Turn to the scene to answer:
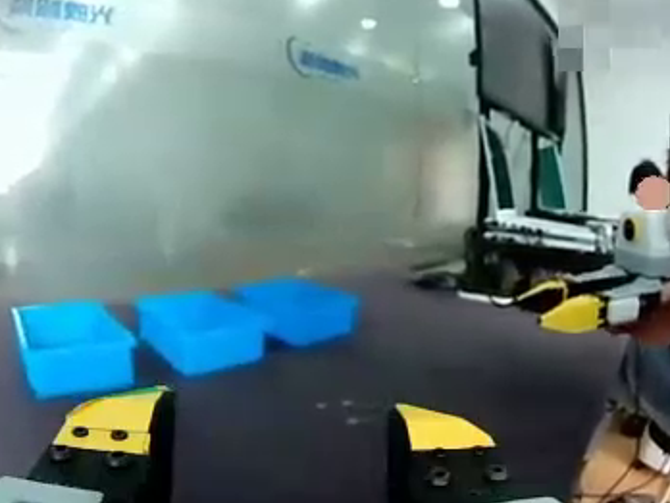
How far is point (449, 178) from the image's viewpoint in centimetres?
131.8

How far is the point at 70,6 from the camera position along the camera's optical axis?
51.6 cm

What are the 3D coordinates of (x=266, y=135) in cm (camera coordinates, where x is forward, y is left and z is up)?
(83.5, 14.2, 24.5)

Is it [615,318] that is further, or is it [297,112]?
[297,112]

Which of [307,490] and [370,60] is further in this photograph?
[370,60]

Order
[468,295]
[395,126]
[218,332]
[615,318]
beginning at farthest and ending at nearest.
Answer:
[395,126], [468,295], [218,332], [615,318]

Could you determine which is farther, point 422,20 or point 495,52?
point 422,20

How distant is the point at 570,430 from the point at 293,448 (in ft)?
0.89

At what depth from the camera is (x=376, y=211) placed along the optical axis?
1.09 m

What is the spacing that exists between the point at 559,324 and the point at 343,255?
2.406 feet

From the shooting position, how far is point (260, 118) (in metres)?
0.82

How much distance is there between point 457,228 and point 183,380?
114.2 cm

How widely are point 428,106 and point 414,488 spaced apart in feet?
4.18

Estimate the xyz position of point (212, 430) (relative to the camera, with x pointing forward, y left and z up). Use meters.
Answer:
(0.343, 0.109, -0.169)

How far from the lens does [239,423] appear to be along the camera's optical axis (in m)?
0.36

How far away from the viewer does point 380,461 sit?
1.016 feet

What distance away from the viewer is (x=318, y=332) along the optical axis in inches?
22.40

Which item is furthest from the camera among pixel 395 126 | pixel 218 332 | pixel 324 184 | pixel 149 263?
pixel 395 126

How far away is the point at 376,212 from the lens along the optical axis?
109.1 cm

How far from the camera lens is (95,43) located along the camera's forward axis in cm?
56.5

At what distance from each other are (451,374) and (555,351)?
0.661 ft

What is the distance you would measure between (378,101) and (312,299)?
66.3cm

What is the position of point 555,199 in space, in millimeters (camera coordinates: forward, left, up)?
(1217, -742, 162)
